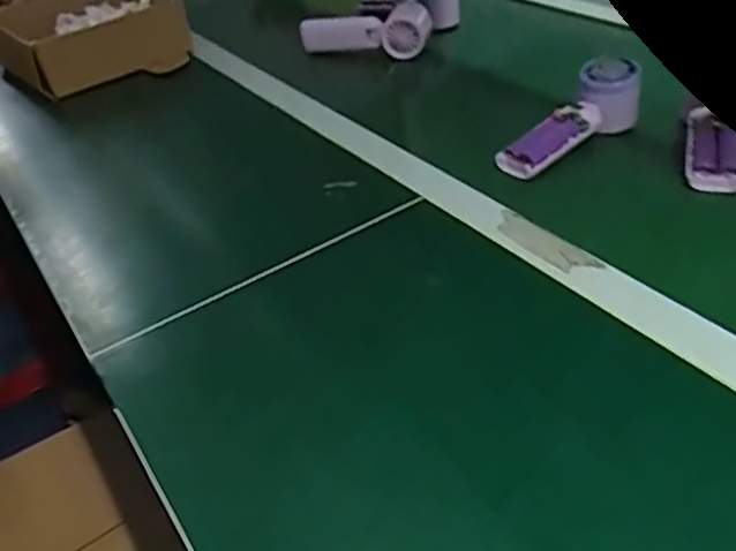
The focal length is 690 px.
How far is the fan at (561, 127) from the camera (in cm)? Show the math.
Endpoints: (635, 61), (520, 180)
Actual size ≈ 15.5 cm
Size in the image = √((635 - 520)² + (180 - 61)²) = 165 px
Distance = focal length · actual size / size in the image = 690 · 15.5 / 165 = 64.8 cm
